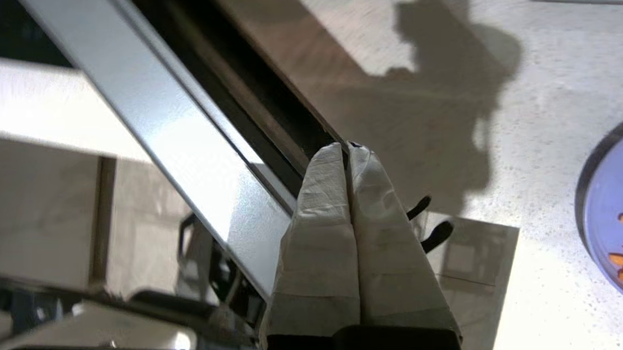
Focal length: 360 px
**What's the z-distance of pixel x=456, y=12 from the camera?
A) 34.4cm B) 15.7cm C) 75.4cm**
A

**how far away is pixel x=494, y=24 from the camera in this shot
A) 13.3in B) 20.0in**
A

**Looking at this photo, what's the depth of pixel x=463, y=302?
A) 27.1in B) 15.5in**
B

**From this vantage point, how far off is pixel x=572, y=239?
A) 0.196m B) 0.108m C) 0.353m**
C

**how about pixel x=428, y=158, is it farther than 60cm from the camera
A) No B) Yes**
A

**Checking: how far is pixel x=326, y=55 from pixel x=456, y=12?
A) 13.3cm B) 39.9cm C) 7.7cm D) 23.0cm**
A

